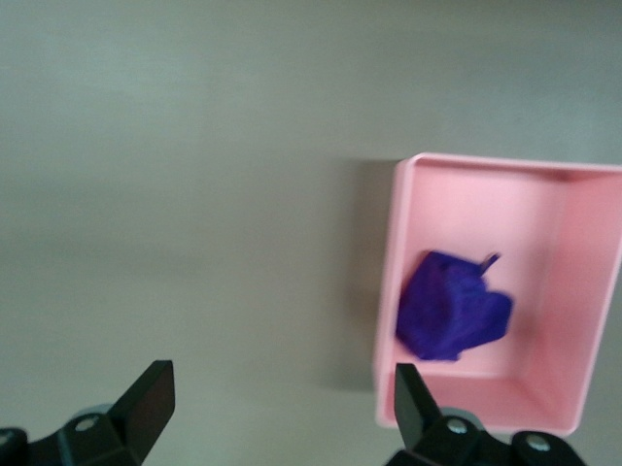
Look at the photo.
Give a pixel on the pink bin, and its distance along the optical axis in m.
(389, 291), 0.453 m

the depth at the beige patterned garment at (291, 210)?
No beige patterned garment visible

How much distance separates the camera from the point at (583, 71)?
0.453 m

Work out how far the point at (82, 28) is from the camera's viewpoint.
0.445 m

Camera distance of the cloth at (454, 306)?
0.466 m

